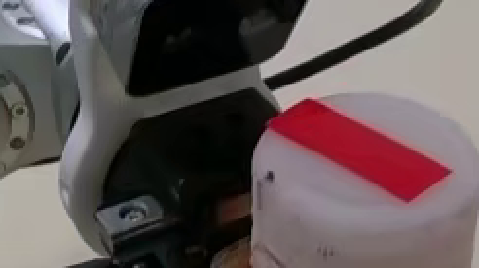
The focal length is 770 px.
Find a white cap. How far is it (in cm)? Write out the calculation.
Position in the image: (347, 257)
Endpoints: (254, 211), (476, 215)
Apparent size = √((476 - 254)² + (215 - 211)²) = 222 px
Real size ≈ 3.8 cm
Distance from the camera = focal length × real size / apparent size = 770 × 3.8 / 222 = 13.2 cm
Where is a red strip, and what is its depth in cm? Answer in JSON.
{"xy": [374, 156], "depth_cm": 13.4}
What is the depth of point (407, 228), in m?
0.12
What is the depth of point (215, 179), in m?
0.18
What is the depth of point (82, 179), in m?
0.19
